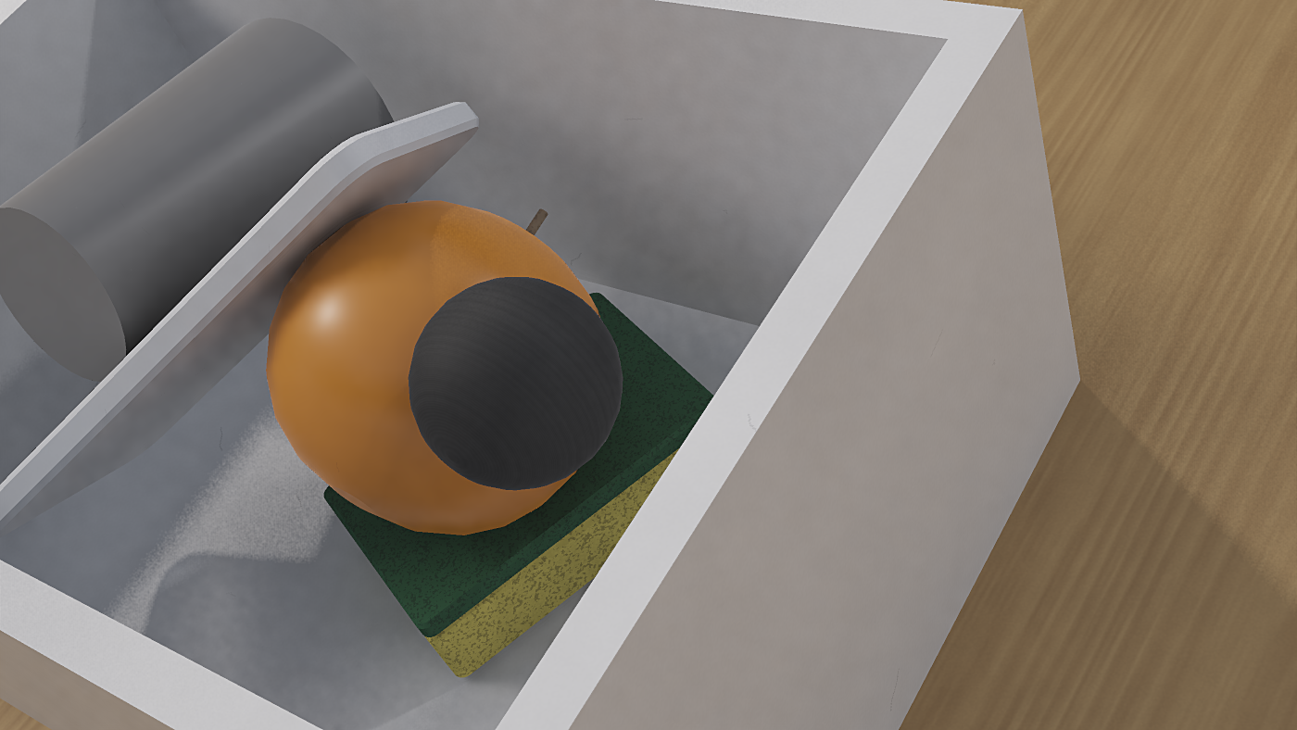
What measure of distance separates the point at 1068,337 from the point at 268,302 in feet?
0.650

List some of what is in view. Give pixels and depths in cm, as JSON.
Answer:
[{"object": "phone", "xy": [228, 309], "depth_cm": 34.9}]

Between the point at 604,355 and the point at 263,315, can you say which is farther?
the point at 263,315

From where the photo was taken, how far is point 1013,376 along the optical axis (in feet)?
1.165

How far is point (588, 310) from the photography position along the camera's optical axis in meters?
0.303

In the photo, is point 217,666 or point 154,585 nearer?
point 217,666

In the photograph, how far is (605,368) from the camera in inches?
11.73

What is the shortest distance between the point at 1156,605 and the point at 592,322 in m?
0.150

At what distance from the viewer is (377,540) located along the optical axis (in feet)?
1.288

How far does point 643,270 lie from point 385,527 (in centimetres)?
11.0

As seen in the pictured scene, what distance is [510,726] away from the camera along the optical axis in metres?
0.238

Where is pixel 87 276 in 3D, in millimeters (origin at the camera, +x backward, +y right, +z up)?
(-351, -128, 20)

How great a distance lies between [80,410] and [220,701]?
128 mm

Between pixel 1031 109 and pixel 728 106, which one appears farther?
pixel 728 106

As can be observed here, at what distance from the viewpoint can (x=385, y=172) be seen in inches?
13.60

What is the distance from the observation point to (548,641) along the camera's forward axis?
390mm

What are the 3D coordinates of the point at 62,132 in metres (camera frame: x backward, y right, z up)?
(-0.466, -0.178, 0.071)

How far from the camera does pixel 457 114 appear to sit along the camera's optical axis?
1.224 ft
